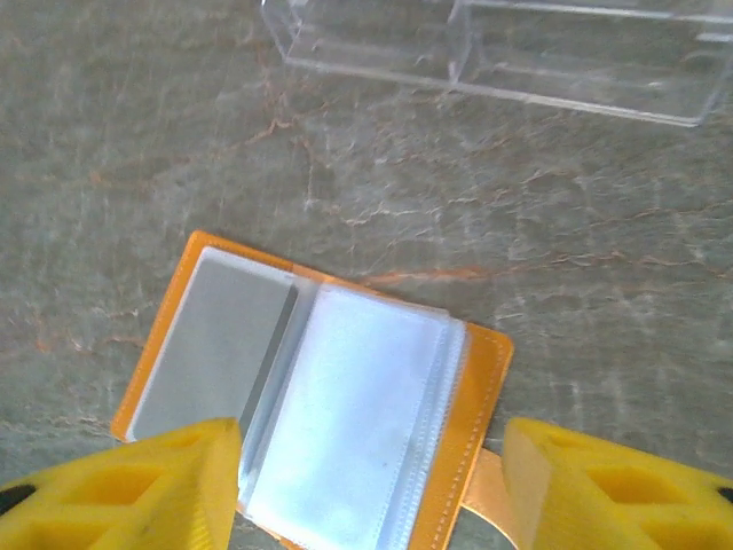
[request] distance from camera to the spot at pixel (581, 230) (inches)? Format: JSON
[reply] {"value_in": 6.7}
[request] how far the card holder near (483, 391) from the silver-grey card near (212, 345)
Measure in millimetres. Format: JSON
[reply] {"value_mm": 120}
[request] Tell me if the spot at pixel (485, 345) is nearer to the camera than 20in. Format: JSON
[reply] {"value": true}
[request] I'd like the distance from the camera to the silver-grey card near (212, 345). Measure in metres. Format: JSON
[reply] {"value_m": 0.202}
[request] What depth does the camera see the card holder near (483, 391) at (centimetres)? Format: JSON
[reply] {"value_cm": 16.3}
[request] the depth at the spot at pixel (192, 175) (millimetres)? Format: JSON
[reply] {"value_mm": 244}
